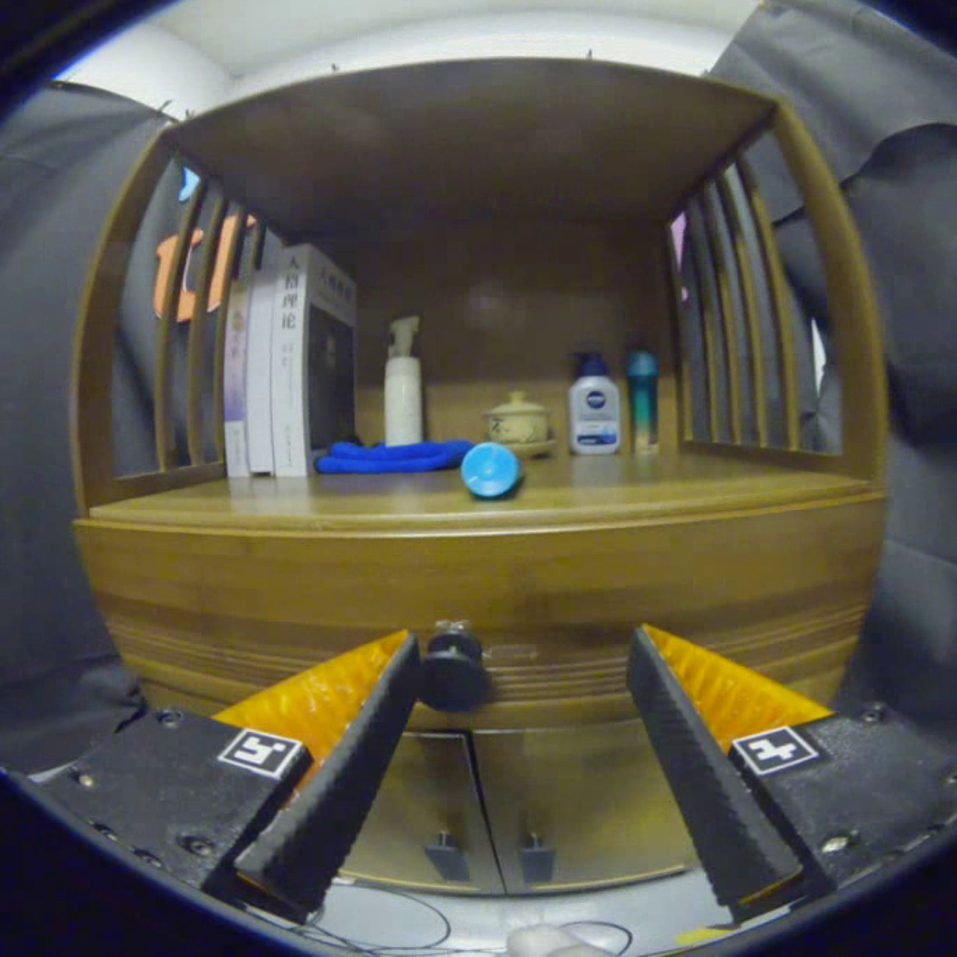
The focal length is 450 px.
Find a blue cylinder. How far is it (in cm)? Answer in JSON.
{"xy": [491, 470], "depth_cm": 24.8}
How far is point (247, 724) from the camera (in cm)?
7.3
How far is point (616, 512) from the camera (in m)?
0.22
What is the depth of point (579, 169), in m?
0.40
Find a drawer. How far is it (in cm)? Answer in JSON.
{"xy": [514, 607], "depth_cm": 20.9}
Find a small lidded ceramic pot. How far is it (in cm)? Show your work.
Position in the image: (516, 419)
Opposite edges: (489, 409), (554, 439)
Size in pixels = sqrt((554 - 489)^2 + (439 - 409)^2) = 72 px
Physical size ≈ 8.3 cm
Depth = focal length * physical size / size in pixels = 450 * 8.3 / 72 = 51.9 cm
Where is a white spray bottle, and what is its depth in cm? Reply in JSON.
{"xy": [404, 384], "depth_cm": 51.0}
